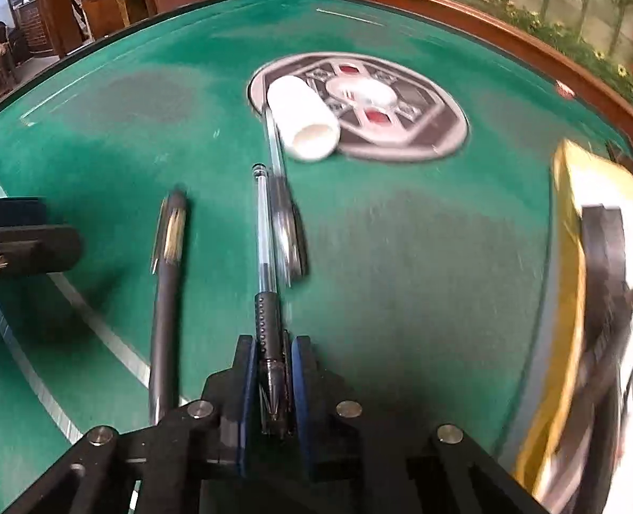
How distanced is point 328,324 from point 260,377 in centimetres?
3.8

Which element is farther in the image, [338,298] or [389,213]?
[389,213]

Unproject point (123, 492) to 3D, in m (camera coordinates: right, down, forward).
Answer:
(-0.040, 0.052, 0.048)

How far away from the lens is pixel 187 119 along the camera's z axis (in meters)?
0.216

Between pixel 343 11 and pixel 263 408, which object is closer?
pixel 263 408

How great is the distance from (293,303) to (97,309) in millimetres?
94

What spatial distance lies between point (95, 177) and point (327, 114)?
0.510 feet

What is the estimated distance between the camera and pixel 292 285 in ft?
0.482

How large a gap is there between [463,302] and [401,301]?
35 millimetres

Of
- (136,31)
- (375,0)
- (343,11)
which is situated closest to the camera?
(136,31)

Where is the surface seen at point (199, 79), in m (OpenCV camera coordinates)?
(-0.103, -0.165, 0.256)

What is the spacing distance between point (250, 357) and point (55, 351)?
0.100 meters

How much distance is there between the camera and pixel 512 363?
135 mm

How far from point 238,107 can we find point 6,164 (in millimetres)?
217

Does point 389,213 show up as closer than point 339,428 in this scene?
No

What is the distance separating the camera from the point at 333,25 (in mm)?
380

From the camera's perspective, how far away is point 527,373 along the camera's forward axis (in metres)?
0.132

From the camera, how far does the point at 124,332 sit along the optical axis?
12.4 cm

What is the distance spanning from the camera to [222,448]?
2.59 inches

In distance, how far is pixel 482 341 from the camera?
14.1cm

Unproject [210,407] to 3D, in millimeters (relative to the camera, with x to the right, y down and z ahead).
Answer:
(-27, 39, 75)

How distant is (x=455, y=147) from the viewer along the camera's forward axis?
0.227 meters

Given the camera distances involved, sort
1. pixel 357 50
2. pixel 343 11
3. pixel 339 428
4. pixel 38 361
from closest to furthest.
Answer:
pixel 339 428 → pixel 38 361 → pixel 357 50 → pixel 343 11
